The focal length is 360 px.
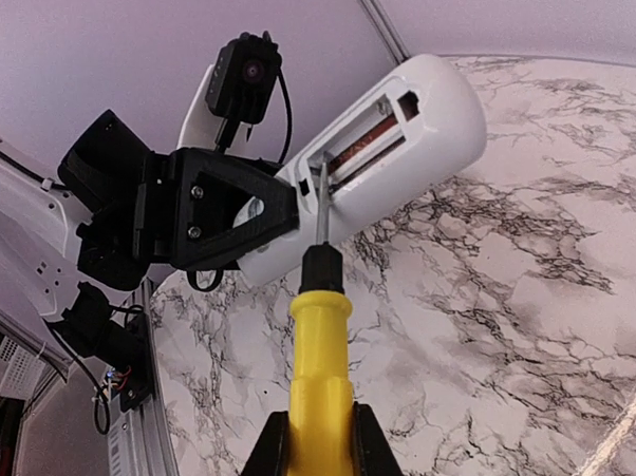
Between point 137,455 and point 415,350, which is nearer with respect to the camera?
point 415,350

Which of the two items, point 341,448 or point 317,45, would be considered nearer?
point 341,448

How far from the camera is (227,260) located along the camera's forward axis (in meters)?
0.182

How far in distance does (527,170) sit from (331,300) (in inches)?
12.14

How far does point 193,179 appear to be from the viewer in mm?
182

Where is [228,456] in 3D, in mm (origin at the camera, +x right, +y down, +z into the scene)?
(-82, 203, 290)

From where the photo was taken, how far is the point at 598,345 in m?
0.184

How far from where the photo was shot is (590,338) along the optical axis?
0.191 meters

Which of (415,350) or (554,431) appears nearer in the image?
(554,431)

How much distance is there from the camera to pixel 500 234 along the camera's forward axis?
29.2 centimetres

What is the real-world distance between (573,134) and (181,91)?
61.2cm

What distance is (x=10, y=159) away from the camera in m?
0.248

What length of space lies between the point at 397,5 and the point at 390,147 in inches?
27.27

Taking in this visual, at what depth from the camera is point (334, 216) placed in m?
0.138

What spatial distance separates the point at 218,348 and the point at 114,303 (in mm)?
398

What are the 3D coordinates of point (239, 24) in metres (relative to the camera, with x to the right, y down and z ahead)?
(-0.146, -0.403, 0.596)

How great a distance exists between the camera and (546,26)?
0.408 m

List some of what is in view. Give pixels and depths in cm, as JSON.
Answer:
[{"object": "remote", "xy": [403, 127], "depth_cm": 11.3}]
